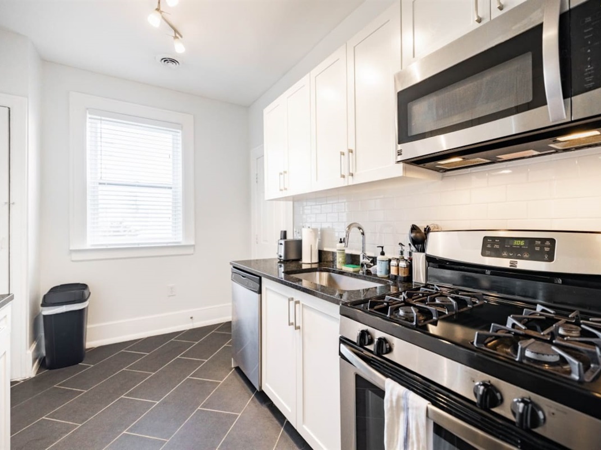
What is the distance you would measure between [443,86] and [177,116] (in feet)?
10.5

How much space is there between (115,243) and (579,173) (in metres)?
3.77

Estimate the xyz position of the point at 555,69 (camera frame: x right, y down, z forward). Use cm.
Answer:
(78, -48, 92)

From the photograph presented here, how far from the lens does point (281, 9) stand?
2.28 metres

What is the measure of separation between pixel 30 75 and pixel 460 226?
3.52 m

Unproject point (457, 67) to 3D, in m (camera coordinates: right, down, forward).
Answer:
(0.64, -0.64, 1.22)

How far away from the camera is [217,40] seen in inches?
104

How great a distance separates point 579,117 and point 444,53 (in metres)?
0.58

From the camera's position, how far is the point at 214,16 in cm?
234

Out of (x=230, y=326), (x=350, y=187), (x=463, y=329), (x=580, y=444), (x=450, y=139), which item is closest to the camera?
(x=580, y=444)

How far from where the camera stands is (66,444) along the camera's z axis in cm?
174

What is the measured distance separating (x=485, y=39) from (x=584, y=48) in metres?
0.33

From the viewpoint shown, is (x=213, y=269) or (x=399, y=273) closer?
(x=399, y=273)

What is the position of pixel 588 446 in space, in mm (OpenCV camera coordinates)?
(581, 447, 602)

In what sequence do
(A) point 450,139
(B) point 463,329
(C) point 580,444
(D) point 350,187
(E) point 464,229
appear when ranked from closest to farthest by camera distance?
1. (C) point 580,444
2. (B) point 463,329
3. (A) point 450,139
4. (E) point 464,229
5. (D) point 350,187

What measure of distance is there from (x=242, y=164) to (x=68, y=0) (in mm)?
2220

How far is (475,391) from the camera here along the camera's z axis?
766 mm

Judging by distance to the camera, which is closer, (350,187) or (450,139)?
(450,139)

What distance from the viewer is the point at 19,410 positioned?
2.07m

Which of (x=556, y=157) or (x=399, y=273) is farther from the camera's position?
(x=399, y=273)

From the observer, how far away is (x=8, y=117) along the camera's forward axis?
2494 millimetres

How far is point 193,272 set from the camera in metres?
3.74

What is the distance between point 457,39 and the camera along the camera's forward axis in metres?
1.23
